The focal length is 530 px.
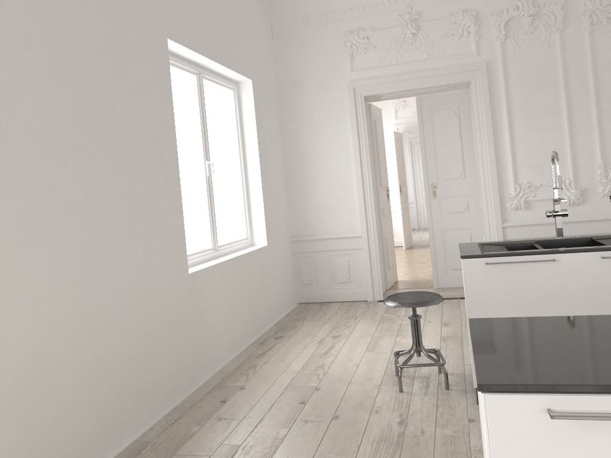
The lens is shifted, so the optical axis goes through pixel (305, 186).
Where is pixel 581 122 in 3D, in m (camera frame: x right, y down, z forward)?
(2.93, -0.68, 5.61)

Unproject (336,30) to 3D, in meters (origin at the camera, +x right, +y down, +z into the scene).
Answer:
(0.37, -1.87, 6.29)

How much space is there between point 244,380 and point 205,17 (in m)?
3.04

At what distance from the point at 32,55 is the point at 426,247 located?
920 centimetres

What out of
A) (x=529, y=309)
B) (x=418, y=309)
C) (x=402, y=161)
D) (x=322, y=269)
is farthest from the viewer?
(x=402, y=161)

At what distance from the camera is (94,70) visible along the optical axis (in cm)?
308

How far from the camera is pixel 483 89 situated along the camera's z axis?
19.1 feet

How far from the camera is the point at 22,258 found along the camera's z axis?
244 centimetres

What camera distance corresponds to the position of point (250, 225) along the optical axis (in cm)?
566

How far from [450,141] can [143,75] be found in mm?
4106

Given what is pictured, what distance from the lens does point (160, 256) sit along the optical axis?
3.57 m

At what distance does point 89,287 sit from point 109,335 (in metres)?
0.32

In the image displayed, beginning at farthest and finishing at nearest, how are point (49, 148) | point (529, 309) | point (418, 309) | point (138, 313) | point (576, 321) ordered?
1. point (418, 309)
2. point (138, 313)
3. point (529, 309)
4. point (49, 148)
5. point (576, 321)

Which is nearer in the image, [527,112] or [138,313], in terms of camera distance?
[138,313]

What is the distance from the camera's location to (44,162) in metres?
2.63

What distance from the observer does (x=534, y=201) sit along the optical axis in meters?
5.72

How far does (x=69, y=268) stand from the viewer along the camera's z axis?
2.73 m

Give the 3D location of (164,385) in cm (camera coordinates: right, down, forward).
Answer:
(-93, 131, 348)

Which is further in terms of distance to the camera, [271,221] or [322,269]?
[322,269]

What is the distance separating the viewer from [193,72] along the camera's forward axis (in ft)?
15.5

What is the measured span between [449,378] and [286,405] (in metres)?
1.11

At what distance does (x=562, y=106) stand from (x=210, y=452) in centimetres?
487

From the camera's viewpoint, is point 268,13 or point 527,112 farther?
point 268,13
